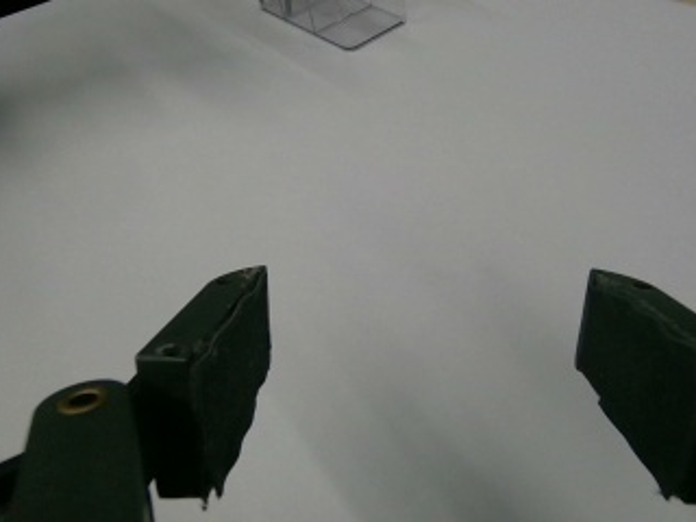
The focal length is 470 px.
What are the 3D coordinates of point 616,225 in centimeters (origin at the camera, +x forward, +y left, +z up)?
(20.8, -12.3, 1.6)

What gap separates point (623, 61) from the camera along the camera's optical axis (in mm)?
282

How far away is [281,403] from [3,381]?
5.13 inches

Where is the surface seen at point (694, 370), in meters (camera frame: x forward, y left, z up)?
(0.065, -0.050, -0.016)

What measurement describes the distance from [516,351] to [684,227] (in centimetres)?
10.0

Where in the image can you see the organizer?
(338, 16)

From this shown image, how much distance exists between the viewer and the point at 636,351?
3.05 inches

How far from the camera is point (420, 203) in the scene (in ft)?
0.78

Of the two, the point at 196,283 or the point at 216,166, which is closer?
the point at 196,283

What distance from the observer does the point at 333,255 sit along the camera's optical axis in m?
0.23

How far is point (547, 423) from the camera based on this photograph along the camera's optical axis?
16.2cm

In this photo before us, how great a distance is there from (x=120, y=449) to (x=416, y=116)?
0.26 metres

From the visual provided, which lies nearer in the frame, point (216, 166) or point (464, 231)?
point (464, 231)

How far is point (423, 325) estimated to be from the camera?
0.639 feet

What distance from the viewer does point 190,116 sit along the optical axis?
1.065 ft

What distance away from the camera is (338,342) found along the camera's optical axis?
197 millimetres

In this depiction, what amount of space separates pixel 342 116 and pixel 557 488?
23.1 centimetres

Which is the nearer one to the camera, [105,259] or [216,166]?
[105,259]
